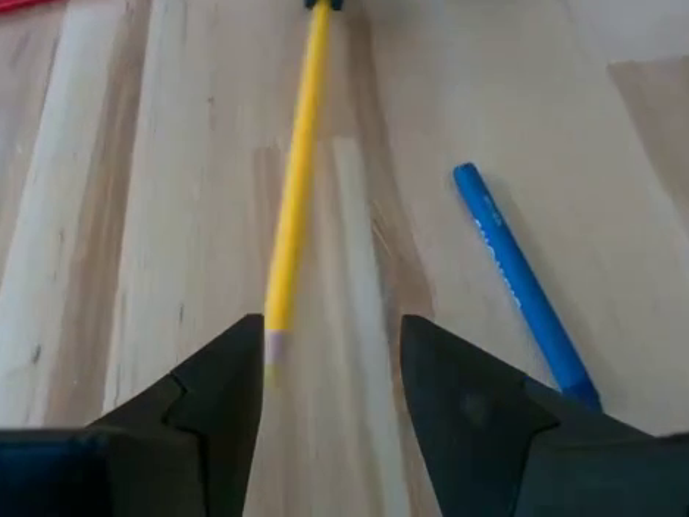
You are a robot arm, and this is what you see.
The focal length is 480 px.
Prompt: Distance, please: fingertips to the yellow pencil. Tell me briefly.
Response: Approximately 2.6 in.

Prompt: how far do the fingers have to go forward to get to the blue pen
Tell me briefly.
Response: Roughly 0.9 in ahead of the tips.

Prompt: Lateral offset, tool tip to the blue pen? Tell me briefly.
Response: 2.4 in right, roughly.

